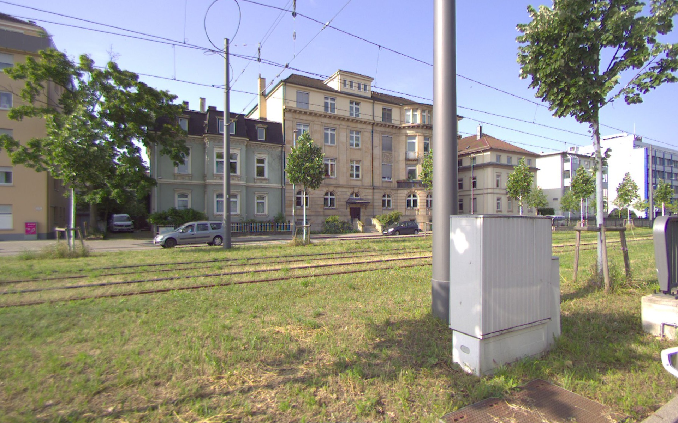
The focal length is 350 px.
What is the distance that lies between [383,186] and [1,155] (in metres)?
36.8

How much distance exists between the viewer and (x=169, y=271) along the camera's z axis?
9.18 meters

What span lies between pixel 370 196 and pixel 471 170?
2416cm

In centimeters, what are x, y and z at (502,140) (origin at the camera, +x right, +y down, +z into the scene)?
(2967, -1315, 6407)

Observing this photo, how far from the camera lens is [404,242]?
17.4m

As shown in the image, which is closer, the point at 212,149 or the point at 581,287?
the point at 581,287

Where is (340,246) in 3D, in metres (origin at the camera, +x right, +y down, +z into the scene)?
(-0.06, 1.39, 15.40)

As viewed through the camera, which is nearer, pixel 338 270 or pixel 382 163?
pixel 338 270

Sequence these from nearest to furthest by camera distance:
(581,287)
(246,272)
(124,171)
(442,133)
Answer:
(442,133), (581,287), (246,272), (124,171)

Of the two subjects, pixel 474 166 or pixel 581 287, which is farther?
pixel 474 166

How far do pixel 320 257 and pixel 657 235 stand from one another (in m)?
8.73

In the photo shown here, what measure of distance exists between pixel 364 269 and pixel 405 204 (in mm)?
38395

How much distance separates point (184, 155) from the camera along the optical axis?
3395cm

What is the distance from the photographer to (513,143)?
6388cm

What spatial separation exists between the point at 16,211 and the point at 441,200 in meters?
34.0

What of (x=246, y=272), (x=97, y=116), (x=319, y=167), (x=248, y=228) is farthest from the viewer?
(x=248, y=228)

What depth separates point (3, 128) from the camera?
26.2m

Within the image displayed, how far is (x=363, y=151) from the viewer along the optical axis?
44.3 meters

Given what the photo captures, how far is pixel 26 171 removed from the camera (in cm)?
2680

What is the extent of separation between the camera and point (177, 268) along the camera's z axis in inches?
365

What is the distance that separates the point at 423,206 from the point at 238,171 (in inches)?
953

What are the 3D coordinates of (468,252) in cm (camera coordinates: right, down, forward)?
(116, 33, 317)

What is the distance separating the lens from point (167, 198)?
3304cm
